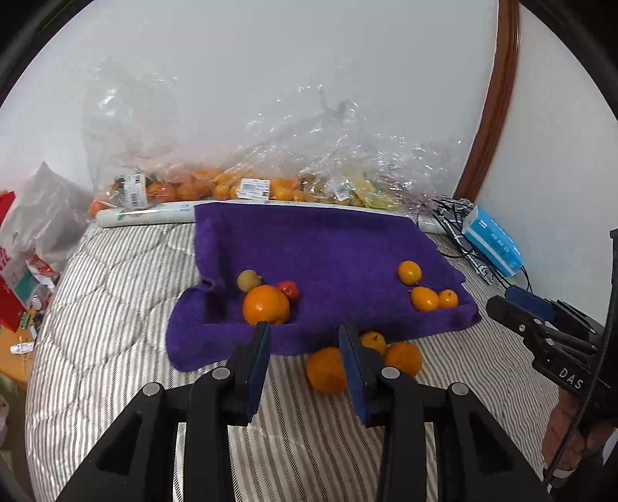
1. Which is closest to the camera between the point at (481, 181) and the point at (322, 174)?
point at (322, 174)
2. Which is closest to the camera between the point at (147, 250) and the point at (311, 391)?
point at (311, 391)
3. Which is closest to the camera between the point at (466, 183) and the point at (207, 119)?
point at (207, 119)
